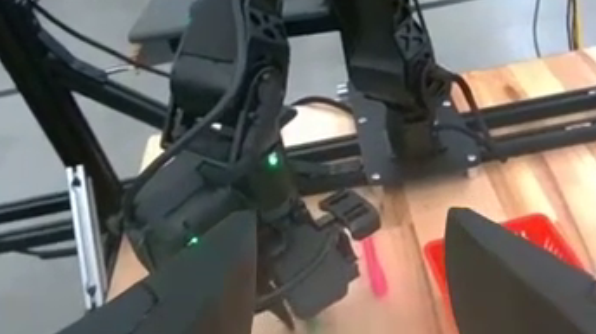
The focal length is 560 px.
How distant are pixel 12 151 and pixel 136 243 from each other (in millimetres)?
2386

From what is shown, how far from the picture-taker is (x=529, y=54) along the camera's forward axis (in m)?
2.213

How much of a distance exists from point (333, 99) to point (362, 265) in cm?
29.0

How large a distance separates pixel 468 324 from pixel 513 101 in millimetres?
666

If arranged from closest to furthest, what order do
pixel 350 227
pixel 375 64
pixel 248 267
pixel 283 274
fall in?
pixel 248 267 → pixel 283 274 → pixel 350 227 → pixel 375 64

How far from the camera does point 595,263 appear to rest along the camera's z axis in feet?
1.683

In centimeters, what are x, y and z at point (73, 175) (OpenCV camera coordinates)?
(-24.6, 0.9, 61.7)

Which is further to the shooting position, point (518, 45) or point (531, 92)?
point (518, 45)

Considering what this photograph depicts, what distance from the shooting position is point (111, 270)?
25.22 inches

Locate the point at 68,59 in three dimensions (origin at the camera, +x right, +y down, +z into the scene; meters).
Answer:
(-0.225, -0.106, 0.546)

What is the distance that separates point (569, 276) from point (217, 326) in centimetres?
4.8

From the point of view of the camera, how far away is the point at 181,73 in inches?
15.38

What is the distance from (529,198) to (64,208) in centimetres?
55.7

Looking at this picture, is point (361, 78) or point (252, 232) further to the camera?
point (361, 78)

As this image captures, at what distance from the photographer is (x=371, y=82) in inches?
22.50

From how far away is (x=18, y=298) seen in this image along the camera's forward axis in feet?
5.857

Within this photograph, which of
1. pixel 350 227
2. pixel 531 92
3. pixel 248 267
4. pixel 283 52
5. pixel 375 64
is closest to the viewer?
pixel 248 267

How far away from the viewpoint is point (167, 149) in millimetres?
398

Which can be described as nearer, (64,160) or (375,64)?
(375,64)

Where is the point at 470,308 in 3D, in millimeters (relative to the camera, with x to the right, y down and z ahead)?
(29, 23, 93)

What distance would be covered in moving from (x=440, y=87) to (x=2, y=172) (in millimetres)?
2252

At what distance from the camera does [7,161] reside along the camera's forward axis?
7.911 feet

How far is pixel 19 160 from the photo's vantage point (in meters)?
2.403
